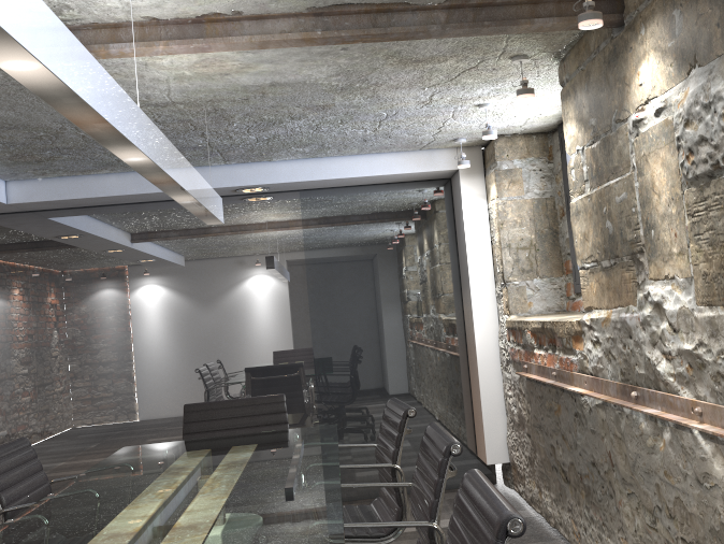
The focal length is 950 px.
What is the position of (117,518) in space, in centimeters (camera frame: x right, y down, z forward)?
(-63, 64, 255)

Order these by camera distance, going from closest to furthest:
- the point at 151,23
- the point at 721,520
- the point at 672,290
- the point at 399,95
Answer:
the point at 721,520 → the point at 672,290 → the point at 151,23 → the point at 399,95

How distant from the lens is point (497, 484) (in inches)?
242

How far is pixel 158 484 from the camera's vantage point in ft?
10.00

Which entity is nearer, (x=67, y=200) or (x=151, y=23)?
(x=151, y=23)

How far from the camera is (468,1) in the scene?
3.05 meters

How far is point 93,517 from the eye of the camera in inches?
102

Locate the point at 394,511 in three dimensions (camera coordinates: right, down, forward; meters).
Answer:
(0.12, 0.84, 3.38)

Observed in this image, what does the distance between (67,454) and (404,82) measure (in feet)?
11.3

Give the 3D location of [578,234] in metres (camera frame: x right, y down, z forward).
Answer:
(0.88, -0.15, 3.80)

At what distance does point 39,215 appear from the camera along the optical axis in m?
6.17

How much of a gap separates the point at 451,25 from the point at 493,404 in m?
3.24

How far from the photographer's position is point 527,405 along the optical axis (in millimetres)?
5061

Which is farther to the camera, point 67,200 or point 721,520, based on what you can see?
point 67,200

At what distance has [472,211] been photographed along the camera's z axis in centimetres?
585

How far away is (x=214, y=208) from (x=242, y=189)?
6.76 ft

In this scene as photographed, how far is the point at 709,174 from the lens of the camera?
8.05ft

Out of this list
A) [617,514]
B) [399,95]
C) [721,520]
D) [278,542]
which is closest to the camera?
[278,542]

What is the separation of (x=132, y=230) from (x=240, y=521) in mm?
4114

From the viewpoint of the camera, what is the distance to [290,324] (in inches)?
244

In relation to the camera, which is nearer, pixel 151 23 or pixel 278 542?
pixel 278 542

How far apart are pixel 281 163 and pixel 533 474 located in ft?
7.73

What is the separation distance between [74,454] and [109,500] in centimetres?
346
